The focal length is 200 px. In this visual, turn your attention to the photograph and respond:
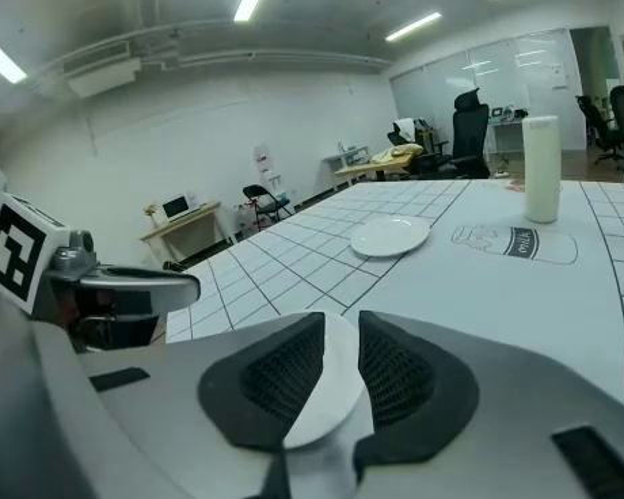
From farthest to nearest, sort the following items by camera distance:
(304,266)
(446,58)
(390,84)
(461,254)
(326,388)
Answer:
(390,84), (446,58), (304,266), (461,254), (326,388)

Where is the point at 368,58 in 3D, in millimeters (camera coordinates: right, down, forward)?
(1170, -4309, 3298)

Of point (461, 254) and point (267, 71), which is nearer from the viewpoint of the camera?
point (461, 254)

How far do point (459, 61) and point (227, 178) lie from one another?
17.534ft

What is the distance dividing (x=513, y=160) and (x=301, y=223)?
4.257m

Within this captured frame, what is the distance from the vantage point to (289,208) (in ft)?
12.033

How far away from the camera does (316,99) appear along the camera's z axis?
11.425ft

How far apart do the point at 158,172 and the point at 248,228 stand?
1.662 meters

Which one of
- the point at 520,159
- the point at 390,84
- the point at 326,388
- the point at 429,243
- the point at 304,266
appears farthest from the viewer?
the point at 390,84

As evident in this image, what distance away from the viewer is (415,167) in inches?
72.27

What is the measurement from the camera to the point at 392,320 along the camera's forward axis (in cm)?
9.9

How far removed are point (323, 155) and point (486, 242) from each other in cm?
402.3

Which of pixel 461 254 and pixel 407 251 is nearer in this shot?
pixel 461 254

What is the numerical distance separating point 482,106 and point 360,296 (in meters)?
1.851

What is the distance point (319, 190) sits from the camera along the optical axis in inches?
155.44

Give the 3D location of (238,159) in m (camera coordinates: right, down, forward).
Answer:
(-1.270, -1.453, 3.148)

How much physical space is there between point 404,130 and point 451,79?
8.896 ft

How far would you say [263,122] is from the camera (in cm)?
317.2

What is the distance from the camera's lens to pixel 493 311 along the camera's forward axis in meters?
0.170

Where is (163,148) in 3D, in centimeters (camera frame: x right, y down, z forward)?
(-232.9, -141.6, 259.1)

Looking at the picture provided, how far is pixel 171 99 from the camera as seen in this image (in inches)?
94.96

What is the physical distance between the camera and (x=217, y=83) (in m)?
2.642
